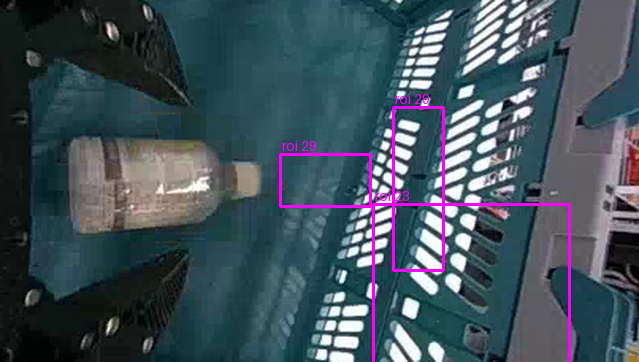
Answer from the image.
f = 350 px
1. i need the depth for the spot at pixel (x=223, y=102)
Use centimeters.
31.4
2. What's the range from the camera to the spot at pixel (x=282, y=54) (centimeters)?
34.0
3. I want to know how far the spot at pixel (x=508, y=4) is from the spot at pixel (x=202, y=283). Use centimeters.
34.0
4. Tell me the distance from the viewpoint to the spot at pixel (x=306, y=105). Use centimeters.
35.1
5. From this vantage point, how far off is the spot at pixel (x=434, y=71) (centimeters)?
31.2
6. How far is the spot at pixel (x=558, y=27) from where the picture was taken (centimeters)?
21.5
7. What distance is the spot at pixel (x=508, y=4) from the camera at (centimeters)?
26.2
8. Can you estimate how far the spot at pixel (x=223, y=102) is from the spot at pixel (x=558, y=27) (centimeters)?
26.1
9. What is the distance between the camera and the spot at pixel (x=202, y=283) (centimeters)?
30.4
